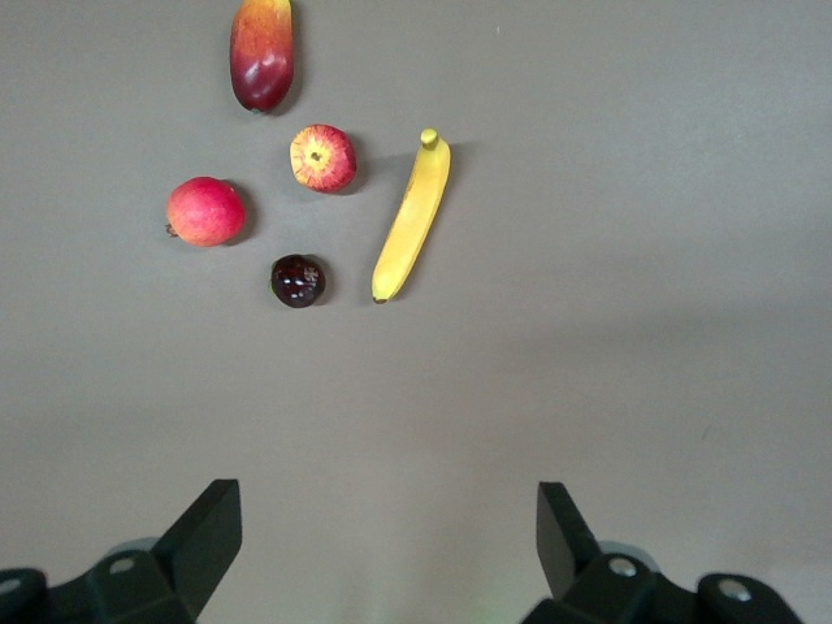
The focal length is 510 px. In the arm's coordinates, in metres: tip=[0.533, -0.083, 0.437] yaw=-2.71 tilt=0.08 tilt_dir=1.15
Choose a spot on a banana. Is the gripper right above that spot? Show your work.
Banana: pixel (414, 215)
Where the gripper would land: (433, 317)
Offset right in the image: about -0.018 m
Offset up in the image: about 0.118 m
Image right, in the arm's axes = (cos(yaw), sin(yaw)) = (cos(-2.71), sin(-2.71)) = (-0.908, -0.418)
Image up, in the arm's axes = (-sin(yaw), cos(yaw)) = (0.418, -0.908)
Move = offset right * image right + offset up * image up = -0.018 * (-0.908, -0.418) + 0.118 * (0.418, -0.908) = (0.066, -0.100) m
Goal = tip + move = (0.533, -0.083) + (0.066, -0.100) = (0.599, -0.183) m
Distance to move = sqrt(0.066^2 + (-0.100)^2) = 0.120 m
Lined up (within 0.02 m)? 0.120 >= 0.02, so no
